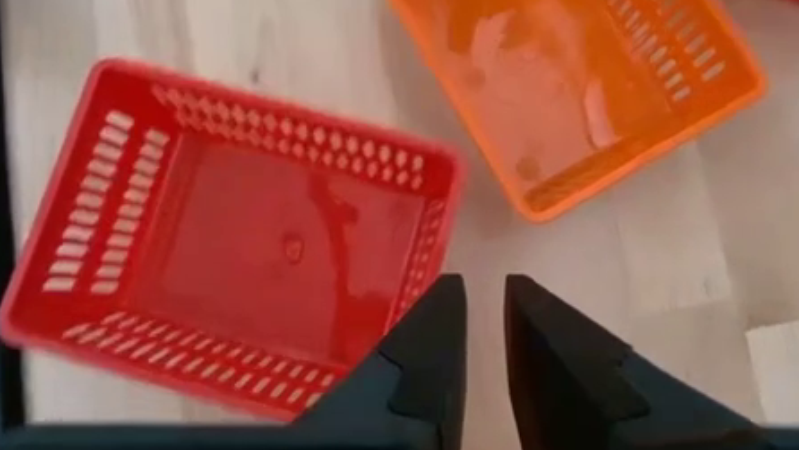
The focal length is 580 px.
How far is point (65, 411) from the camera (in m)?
0.257
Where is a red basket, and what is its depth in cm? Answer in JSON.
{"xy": [239, 242], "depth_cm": 26.8}
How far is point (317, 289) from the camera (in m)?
0.264
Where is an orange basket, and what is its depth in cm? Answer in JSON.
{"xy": [584, 52], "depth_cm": 28.3}
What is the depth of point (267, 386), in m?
0.215
